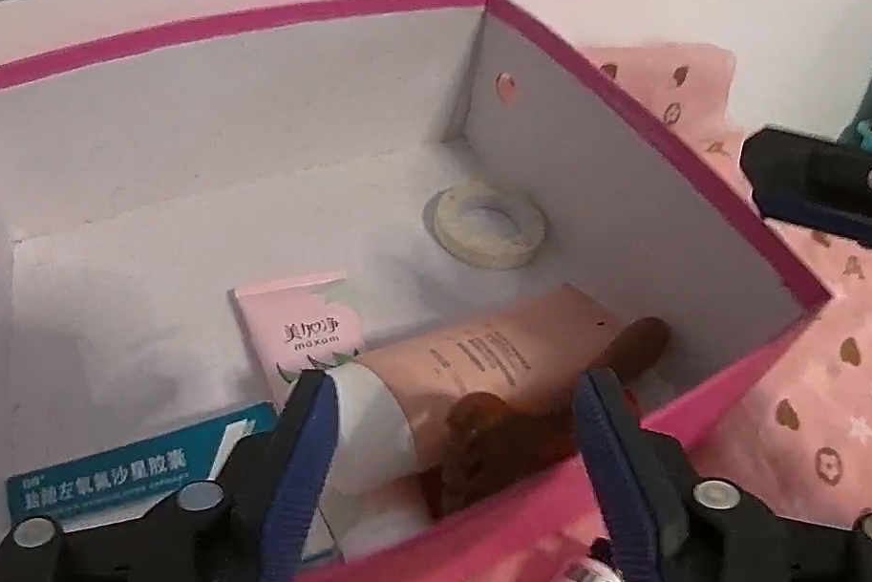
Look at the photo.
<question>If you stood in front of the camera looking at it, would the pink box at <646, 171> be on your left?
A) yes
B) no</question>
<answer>A</answer>
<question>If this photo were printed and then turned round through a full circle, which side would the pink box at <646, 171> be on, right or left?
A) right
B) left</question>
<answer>A</answer>
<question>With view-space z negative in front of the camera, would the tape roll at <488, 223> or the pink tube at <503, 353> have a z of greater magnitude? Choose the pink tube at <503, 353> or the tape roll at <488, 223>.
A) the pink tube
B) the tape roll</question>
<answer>B</answer>
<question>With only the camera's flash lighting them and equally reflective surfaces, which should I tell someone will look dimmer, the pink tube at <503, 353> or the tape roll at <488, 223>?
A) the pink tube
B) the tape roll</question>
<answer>B</answer>
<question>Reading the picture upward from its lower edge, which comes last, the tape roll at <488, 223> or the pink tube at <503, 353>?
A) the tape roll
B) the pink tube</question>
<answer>A</answer>
